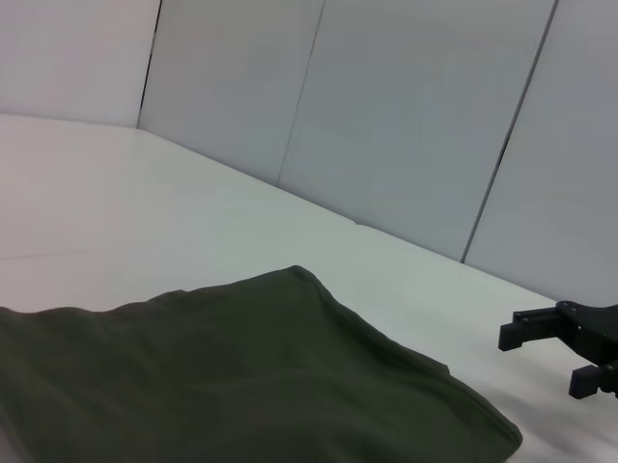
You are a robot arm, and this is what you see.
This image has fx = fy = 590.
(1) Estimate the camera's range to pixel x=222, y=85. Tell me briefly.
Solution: Around 114 cm.
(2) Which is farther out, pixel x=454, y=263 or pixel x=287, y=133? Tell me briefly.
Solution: Pixel x=287, y=133, by depth.
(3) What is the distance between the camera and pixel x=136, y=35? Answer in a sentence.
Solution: It's about 117 cm away.
